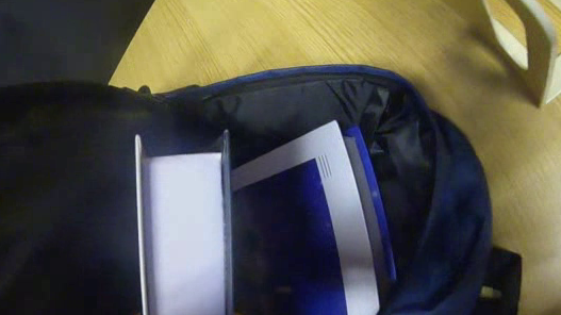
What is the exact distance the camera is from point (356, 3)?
0.25m

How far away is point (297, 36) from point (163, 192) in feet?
0.73

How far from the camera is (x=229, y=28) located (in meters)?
0.35

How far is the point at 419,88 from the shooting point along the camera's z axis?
0.22 meters

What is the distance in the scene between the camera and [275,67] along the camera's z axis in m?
0.31

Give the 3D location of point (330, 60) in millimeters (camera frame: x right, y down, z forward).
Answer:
(45, -88, 272)

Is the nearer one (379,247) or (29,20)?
(379,247)

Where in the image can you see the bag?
(446, 228)

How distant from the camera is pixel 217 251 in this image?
0.13 m

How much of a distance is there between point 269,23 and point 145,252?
27.1cm

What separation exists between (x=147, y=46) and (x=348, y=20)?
0.34m

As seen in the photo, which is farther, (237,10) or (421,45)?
(237,10)

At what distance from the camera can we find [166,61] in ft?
1.42

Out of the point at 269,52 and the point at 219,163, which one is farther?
the point at 269,52

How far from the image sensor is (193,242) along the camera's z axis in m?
0.13

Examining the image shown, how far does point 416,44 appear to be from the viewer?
22.1 centimetres

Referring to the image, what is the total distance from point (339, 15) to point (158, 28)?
302 millimetres

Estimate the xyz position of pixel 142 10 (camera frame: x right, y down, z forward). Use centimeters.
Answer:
(-20.7, -27.9, 48.4)
